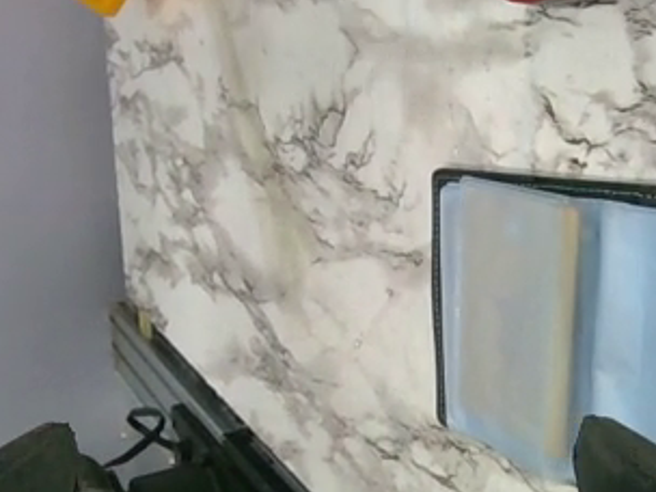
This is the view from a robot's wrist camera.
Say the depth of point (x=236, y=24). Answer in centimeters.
48.2
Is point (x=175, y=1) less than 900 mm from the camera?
Yep
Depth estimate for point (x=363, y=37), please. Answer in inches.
14.5
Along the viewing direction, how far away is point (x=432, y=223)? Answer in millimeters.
340
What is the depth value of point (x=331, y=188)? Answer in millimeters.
411
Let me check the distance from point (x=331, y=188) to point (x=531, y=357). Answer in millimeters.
160
